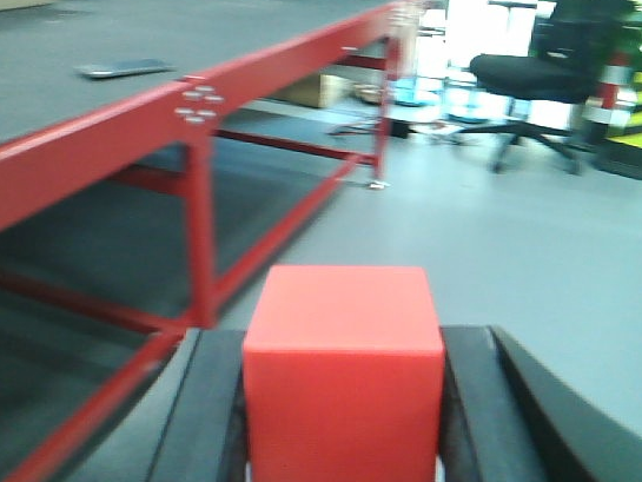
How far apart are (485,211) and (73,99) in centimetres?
179.9

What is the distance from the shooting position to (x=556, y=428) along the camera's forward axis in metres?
0.080

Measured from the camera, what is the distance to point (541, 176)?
2.736 meters

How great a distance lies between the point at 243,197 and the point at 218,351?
239.9 cm

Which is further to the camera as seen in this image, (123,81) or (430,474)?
(123,81)

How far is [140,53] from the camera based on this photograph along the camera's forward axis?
4.224ft

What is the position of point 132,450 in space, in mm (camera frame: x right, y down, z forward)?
(-26, 29, 85)

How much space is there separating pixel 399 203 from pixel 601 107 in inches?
53.83

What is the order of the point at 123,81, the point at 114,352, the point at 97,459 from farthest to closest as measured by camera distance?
the point at 114,352
the point at 123,81
the point at 97,459

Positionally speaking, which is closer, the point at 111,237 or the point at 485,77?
the point at 111,237

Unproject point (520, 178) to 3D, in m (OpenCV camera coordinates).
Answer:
(0.937, -0.295, 2.718)

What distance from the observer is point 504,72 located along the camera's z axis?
2651 mm

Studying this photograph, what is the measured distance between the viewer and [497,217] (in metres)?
2.356

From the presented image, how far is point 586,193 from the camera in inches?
101.08

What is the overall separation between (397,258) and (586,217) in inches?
34.98

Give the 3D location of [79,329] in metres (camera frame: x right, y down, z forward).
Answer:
(-0.672, 0.245, 1.679)

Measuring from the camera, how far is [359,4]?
2.180 meters

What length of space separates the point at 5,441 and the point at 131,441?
147.7cm

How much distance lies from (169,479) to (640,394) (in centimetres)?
167.2

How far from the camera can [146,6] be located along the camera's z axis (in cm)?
190.4

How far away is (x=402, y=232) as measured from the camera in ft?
7.294

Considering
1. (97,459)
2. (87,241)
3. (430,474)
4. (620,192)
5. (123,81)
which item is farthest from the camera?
(620,192)

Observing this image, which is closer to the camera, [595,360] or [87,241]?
[595,360]
